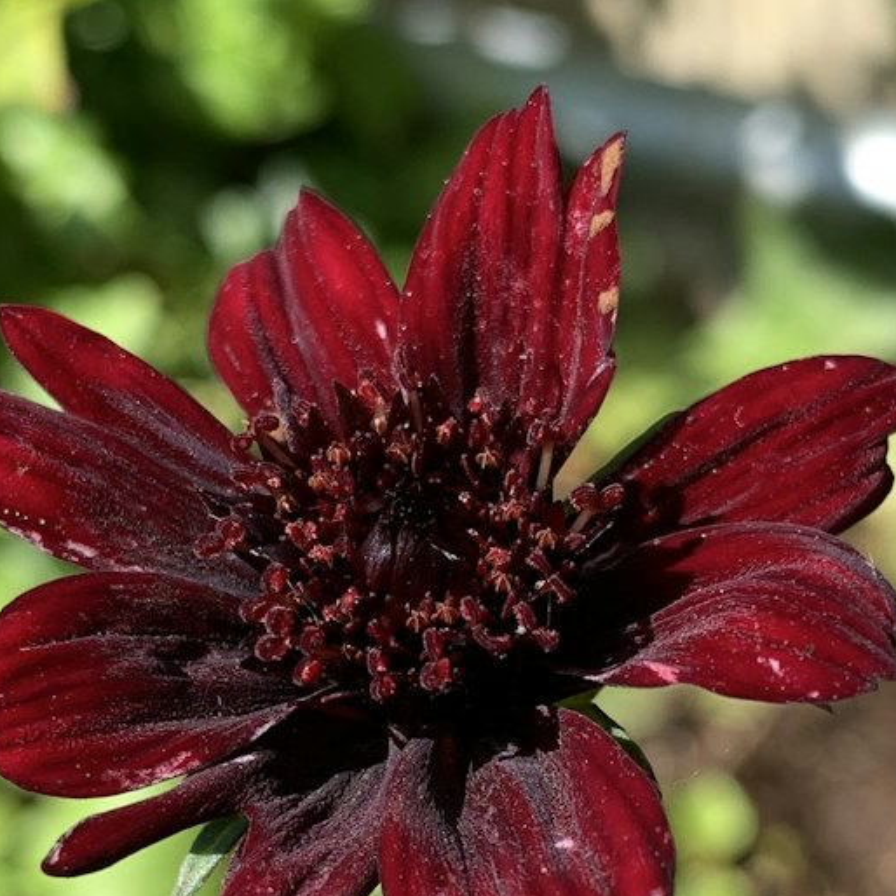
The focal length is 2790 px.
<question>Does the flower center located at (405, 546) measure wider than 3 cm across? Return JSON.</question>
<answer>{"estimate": false}</answer>
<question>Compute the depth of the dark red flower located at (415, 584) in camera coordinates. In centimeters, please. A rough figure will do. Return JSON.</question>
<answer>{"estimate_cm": 14}</answer>
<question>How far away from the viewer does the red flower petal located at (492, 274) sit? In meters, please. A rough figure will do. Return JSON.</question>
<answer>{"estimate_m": 0.14}</answer>
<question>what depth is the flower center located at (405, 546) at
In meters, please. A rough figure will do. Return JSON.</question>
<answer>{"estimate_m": 0.14}</answer>
